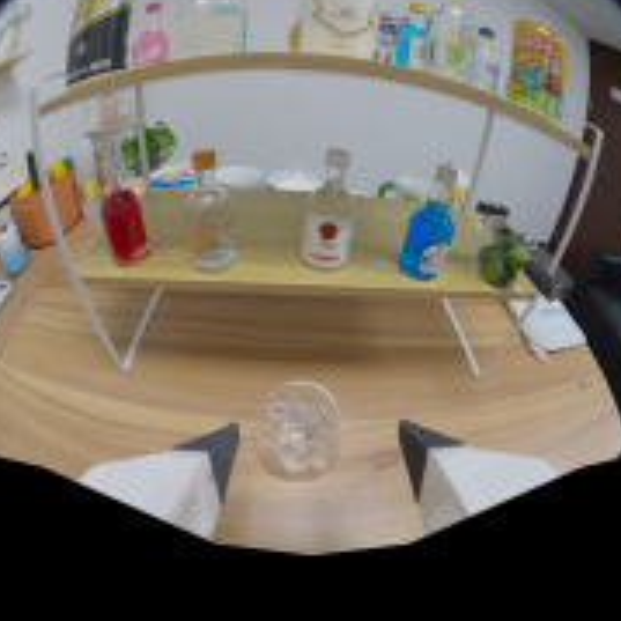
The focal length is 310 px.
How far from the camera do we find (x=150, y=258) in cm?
25.3

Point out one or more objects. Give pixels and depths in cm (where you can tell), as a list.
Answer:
- clear glass [300, 428]
- orange cap [206, 161]: 18.8 cm
- red bottle [126, 223]: 21.5 cm
- red label [327, 223]: 22.2 cm
- blue bottle [428, 237]: 22.9 cm
- white-framed two-tier rack [116, 327]: 38.6 cm

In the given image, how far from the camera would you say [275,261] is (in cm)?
26.0

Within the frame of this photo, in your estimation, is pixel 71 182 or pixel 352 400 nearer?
pixel 352 400

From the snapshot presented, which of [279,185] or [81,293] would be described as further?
[279,185]

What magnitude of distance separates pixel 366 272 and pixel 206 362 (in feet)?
0.765

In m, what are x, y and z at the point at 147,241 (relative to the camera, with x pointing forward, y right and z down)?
(0.250, -0.153, -0.062)

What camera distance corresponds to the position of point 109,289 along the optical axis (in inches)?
17.40

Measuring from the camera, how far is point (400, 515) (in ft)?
0.804

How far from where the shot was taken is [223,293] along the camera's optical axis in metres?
0.462

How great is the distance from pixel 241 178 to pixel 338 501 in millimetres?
627

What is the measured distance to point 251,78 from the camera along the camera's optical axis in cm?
144.5

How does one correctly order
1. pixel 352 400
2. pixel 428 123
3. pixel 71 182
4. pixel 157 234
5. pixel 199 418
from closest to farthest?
pixel 157 234, pixel 199 418, pixel 352 400, pixel 71 182, pixel 428 123

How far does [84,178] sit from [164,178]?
25.4 cm

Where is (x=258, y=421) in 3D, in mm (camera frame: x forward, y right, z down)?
(317, -57, 124)

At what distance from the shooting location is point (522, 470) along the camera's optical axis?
0.065 meters

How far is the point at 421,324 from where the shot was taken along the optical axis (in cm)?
44.6

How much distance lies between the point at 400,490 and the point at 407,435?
207 mm
